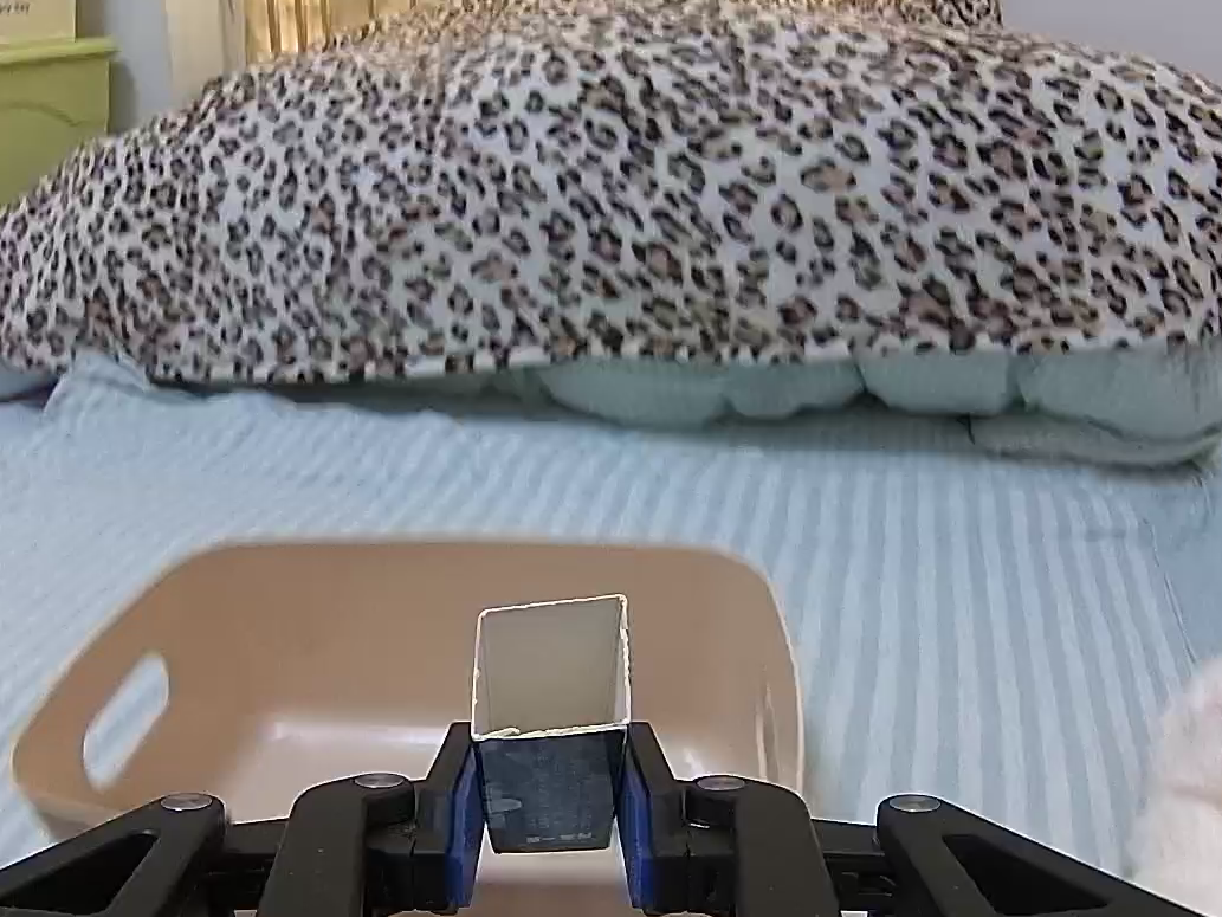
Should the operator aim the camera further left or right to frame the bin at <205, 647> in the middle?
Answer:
left
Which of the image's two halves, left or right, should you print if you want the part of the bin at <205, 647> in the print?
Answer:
left
